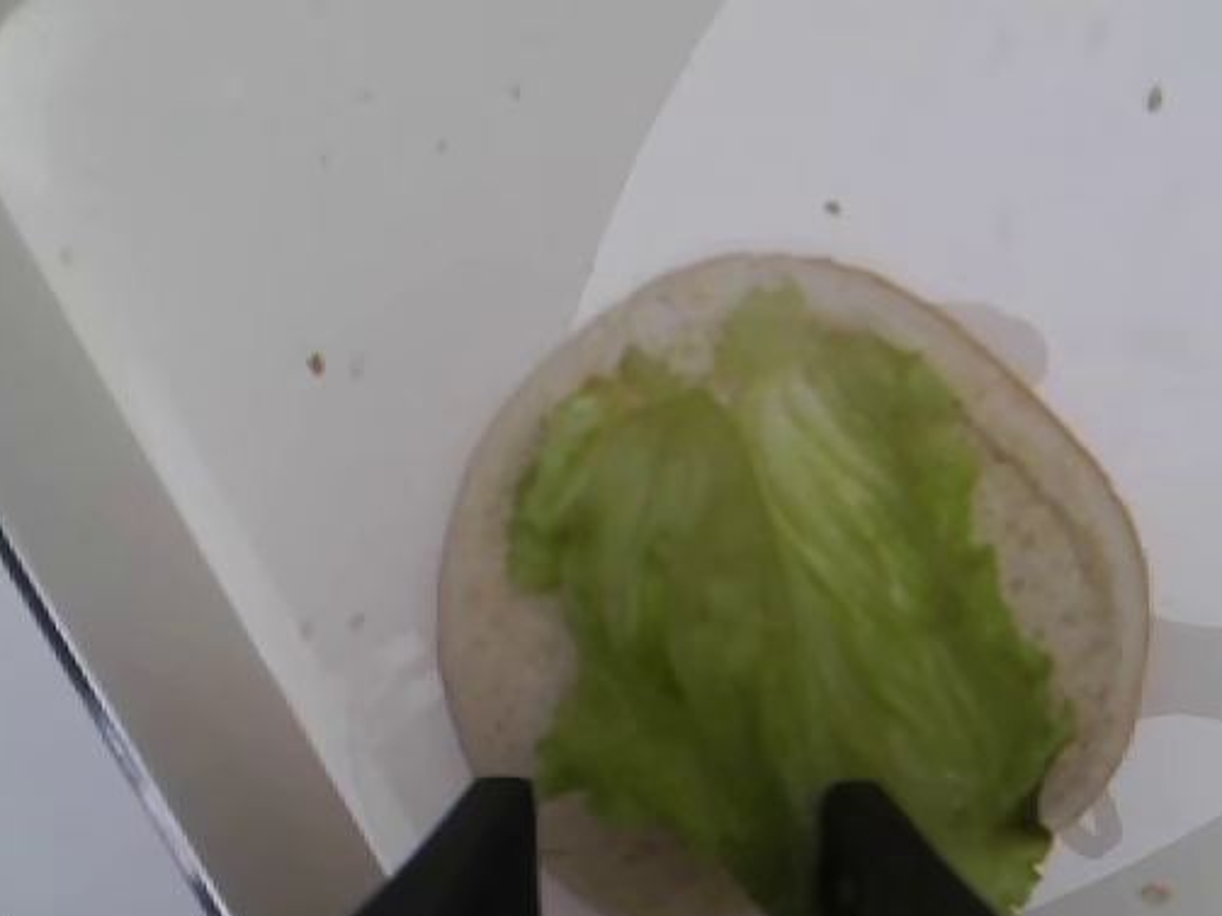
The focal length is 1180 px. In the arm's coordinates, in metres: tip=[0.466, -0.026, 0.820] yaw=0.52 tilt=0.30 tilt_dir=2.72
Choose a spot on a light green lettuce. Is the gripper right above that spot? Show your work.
Light green lettuce: pixel (749, 535)
Spot straight below the gripper: (691, 762)
Error right in the picture ≈ 0.006 m
Error up in the picture ≈ 0.025 m
Picture right, in the arm's axes = (cos(yaw), sin(yaw)) = (cos(0.52), sin(0.52)) = (0.868, 0.497)
Picture up, in the arm's axes = (-sin(yaw), cos(yaw)) = (-0.497, 0.868)
Move = error right · picture right + error up · picture up = 0.006 · (0.868, 0.497) + 0.025 · (-0.497, 0.868) = (-0.007, 0.025) m
New position = tip + move = (0.466, -0.026) + (-0.007, 0.025) = (0.459, -0.001) m
Distance to move = √((-0.007)² + 0.025²) = 0.026 m
Lined up (within 0.02 m)? 0.026 ≥ 0.02, so no
